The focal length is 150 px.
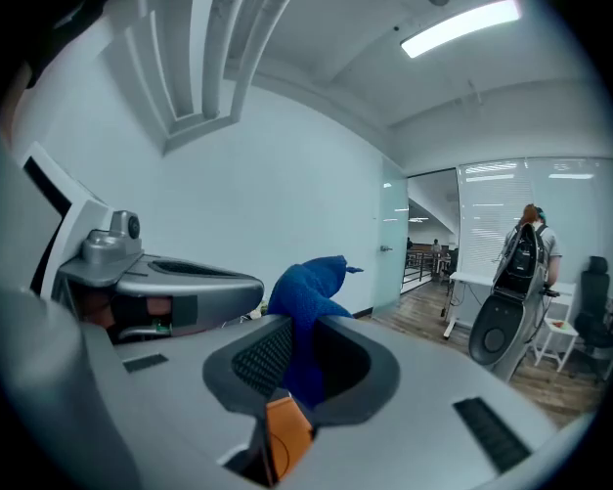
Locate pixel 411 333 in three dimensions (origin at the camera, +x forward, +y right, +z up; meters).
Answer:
(1.500, 1.339, -1.132)

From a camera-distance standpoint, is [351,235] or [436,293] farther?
[436,293]

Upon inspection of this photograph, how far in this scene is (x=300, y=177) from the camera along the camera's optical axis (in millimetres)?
1296

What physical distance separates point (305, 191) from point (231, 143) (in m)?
0.766

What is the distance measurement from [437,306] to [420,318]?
2.571 ft

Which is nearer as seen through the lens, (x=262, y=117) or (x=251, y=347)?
(x=251, y=347)

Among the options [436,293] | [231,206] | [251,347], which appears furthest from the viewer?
[436,293]

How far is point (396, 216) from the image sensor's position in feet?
7.097

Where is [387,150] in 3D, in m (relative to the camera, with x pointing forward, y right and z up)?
(2.118, 1.412, 1.649)

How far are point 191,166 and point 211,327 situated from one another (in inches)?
50.55

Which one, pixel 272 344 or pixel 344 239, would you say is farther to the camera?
pixel 344 239

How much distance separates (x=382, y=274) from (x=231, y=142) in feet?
7.904

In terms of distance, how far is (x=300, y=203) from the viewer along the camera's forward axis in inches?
51.46

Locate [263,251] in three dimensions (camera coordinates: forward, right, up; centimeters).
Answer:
(116.0, -34.6, -5.5)

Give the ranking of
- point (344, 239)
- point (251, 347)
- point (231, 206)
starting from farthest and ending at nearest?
point (344, 239), point (231, 206), point (251, 347)

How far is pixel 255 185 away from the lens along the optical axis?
3.613 ft

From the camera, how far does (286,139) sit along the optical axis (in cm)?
120.6

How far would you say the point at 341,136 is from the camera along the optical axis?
154.4 cm

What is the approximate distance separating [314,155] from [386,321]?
2.324 meters

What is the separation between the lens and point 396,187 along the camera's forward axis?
7.081ft

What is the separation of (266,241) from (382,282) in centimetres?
182.6

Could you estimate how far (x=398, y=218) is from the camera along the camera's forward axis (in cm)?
219.3

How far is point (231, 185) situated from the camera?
1010 mm
